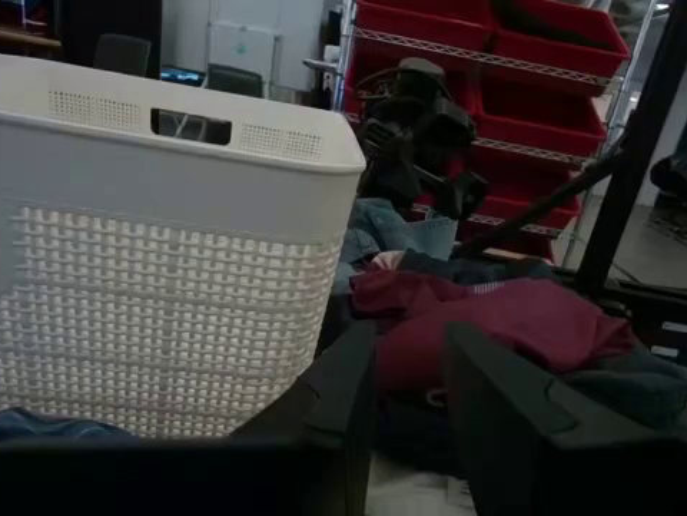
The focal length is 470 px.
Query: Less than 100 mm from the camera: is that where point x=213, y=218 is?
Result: nope
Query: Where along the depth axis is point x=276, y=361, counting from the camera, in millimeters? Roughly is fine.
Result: 164 mm
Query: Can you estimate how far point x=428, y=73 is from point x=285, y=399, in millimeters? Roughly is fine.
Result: 604 mm
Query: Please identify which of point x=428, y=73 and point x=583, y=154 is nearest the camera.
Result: point x=428, y=73
